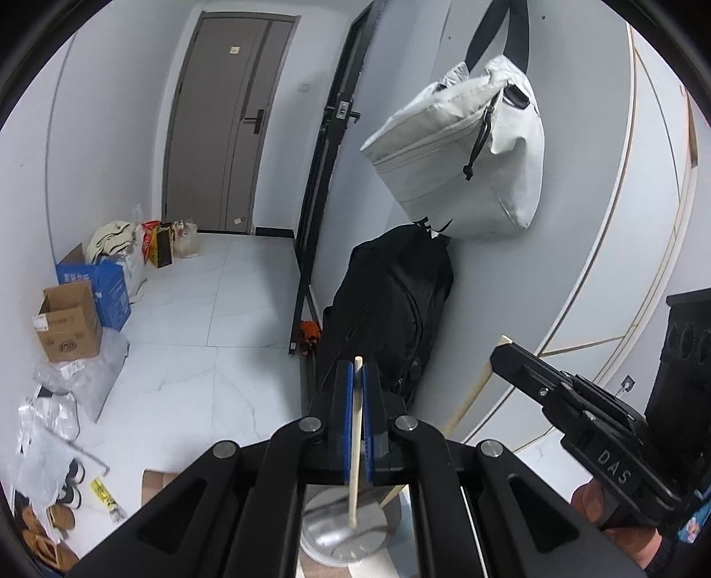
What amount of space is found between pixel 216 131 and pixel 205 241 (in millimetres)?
922

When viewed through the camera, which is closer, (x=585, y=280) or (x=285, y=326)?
(x=585, y=280)

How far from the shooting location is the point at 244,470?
0.200ft

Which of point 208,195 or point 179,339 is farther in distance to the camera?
point 208,195

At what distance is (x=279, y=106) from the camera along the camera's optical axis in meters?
1.709

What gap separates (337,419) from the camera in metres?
0.082

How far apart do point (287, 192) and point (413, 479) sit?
7.866 feet

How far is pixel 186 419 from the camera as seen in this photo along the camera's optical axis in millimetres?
759

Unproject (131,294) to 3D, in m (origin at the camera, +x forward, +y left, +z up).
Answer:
(1.085, 1.171, 0.049)

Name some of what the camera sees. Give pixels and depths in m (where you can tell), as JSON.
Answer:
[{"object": "blue box", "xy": [102, 285]}, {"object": "checked mat", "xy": [160, 480], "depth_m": 0.535}, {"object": "black backpack", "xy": [391, 303], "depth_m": 0.423}, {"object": "pale wooden chopstick", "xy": [354, 489]}, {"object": "grey utensil holder", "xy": [342, 540]}, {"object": "white bag", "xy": [467, 156], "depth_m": 0.240}]

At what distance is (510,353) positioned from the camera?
0.433 feet

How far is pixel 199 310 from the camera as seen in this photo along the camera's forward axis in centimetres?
125.5

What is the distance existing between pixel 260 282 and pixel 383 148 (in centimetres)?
148.2

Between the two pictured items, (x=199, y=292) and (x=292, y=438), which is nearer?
(x=292, y=438)

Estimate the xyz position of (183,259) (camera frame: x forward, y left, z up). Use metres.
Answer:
(1.608, 1.183, 0.300)

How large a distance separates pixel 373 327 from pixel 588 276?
341 millimetres

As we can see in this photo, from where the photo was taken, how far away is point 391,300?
0.423 meters

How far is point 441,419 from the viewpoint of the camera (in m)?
0.485
